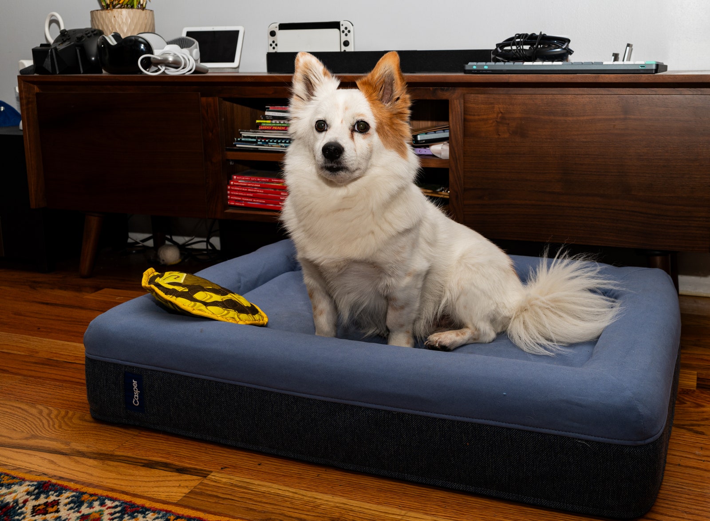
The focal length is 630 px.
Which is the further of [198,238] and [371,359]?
[198,238]

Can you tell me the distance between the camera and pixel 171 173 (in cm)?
245

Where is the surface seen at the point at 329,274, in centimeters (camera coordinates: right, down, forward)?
(-6, 3, 158)

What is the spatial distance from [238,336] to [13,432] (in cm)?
62

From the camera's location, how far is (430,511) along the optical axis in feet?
4.06

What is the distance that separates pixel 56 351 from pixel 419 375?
133cm

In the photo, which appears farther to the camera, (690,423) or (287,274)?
(287,274)

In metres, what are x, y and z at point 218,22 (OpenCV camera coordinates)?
(-0.63, -1.09, 2.88)

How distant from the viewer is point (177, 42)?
266 cm

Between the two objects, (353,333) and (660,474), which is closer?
(660,474)

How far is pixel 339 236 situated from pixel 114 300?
1345mm

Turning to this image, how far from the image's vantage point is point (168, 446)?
1.48 meters

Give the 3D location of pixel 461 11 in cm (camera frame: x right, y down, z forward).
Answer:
(43, -102, 255)

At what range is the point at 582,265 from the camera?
74.0 inches

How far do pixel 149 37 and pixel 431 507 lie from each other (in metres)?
2.25

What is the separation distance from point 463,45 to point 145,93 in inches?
50.6

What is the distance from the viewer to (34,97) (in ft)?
8.52

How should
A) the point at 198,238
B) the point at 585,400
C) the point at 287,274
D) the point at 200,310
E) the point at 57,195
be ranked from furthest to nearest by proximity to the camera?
the point at 198,238
the point at 57,195
the point at 287,274
the point at 200,310
the point at 585,400

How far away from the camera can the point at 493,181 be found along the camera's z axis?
211 cm

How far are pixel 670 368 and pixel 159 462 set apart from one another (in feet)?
3.83

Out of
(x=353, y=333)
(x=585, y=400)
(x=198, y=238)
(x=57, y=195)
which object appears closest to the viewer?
(x=585, y=400)

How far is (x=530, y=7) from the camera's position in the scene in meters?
2.46

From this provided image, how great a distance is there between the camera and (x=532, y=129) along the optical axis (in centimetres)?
202
